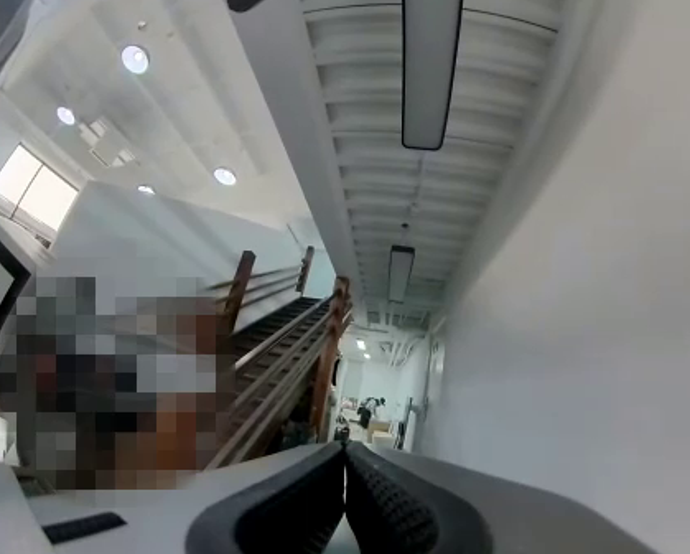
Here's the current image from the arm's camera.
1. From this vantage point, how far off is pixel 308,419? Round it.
Around 2.4 m.
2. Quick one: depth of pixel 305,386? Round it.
Looks like 2.5 m.
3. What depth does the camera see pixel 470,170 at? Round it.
I'd estimate 1.6 m.
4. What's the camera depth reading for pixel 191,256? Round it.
2.7 m.
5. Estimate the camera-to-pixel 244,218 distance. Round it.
Looks like 3.6 m.
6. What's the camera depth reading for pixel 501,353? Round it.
Roughly 1.2 m.
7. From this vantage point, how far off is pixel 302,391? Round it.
Approximately 2.3 m.
